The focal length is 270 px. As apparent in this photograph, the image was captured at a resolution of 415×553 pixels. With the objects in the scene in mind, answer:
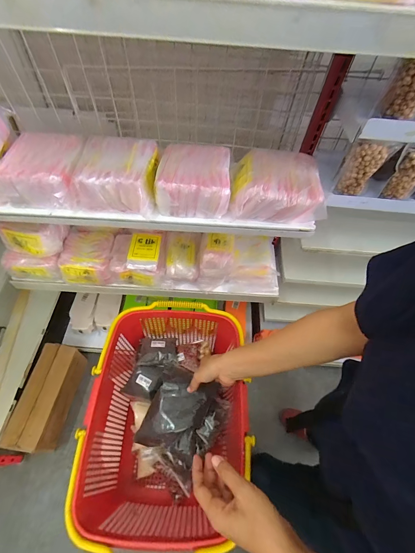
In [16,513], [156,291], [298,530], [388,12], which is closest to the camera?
[388,12]

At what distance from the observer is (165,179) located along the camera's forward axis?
1.891 feet

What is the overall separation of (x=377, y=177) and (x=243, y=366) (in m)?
0.600

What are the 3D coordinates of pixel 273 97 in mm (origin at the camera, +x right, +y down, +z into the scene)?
(210, -565, 854)

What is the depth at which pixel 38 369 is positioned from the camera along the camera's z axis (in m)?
1.157

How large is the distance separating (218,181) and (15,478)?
140.5 centimetres

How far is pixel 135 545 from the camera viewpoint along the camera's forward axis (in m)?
0.407

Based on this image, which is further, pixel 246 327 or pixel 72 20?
pixel 246 327

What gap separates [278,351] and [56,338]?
114.1 cm

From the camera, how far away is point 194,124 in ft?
3.201

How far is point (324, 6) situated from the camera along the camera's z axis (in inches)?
12.55

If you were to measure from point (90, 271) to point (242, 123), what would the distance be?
737 millimetres

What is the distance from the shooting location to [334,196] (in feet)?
2.127

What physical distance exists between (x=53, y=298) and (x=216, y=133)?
39.59 inches

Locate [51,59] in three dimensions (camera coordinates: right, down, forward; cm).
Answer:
(-35.2, -48.8, 60.7)

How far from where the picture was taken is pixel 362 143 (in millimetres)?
564

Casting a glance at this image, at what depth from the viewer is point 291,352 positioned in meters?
0.439

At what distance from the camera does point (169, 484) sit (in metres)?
0.595

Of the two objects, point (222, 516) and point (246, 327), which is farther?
point (246, 327)

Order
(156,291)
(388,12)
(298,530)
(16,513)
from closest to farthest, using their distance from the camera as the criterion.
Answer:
1. (388,12)
2. (298,530)
3. (156,291)
4. (16,513)

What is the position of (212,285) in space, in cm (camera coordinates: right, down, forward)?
(1.8, 3.1, 92.7)

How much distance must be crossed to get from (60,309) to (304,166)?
1.175 m

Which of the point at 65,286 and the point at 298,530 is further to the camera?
the point at 65,286
